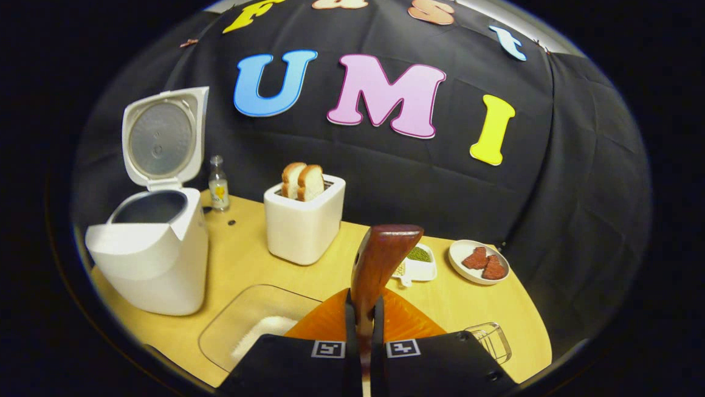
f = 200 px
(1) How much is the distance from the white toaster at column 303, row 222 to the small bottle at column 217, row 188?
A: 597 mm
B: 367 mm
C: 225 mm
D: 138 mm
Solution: B
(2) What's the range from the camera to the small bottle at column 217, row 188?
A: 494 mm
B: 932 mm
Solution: A
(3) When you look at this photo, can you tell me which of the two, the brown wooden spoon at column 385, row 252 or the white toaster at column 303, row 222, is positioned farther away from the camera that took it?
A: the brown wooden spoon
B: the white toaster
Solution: B
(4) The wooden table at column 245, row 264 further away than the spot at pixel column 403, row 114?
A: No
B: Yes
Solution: A
